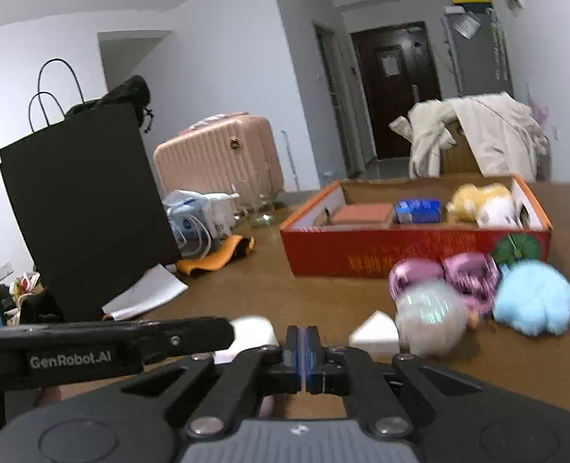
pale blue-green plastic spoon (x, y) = Not in frame.
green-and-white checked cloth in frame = False.
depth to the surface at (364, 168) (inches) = 168.4
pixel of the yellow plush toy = (479, 202)
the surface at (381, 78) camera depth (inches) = 162.7
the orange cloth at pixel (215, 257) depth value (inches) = 21.5
